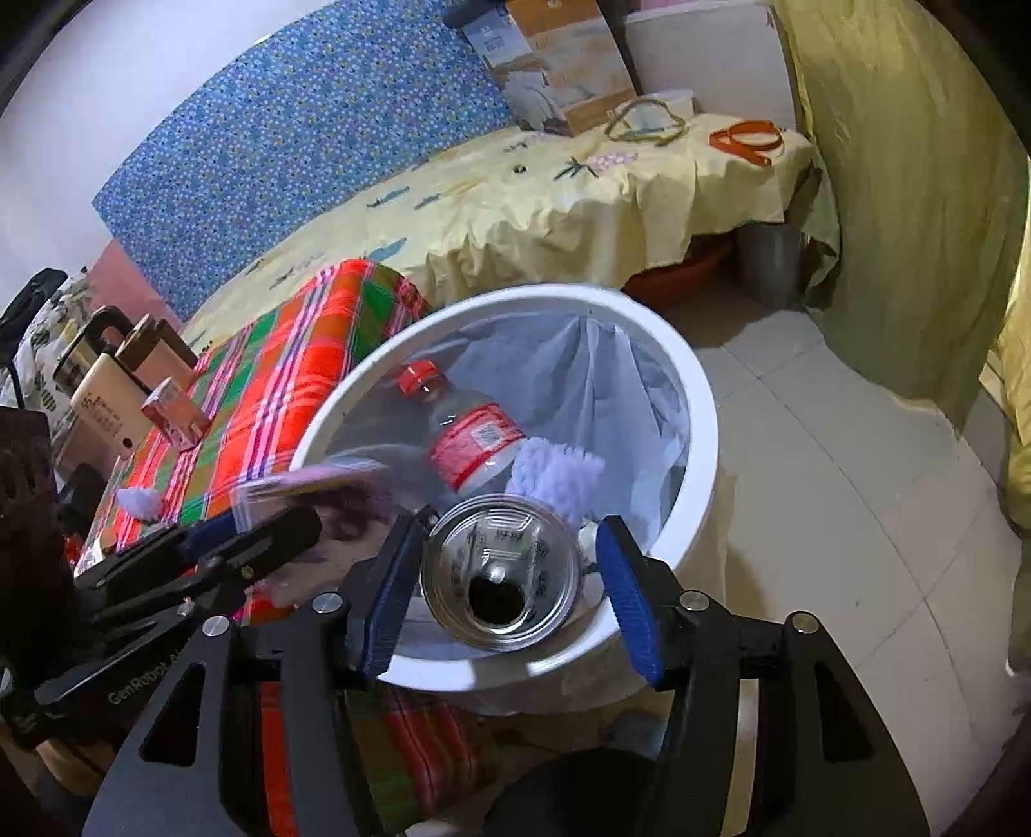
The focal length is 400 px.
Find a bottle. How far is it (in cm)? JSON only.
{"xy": [474, 443], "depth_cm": 23.7}
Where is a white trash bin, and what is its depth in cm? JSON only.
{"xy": [506, 684], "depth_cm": 11.3}
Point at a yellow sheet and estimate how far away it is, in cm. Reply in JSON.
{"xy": [463, 222], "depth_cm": 61.0}
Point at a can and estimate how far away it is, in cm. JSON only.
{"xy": [502, 562], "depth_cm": 11.6}
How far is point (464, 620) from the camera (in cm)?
11.2
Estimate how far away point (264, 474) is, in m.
0.241
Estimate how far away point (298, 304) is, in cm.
44.5
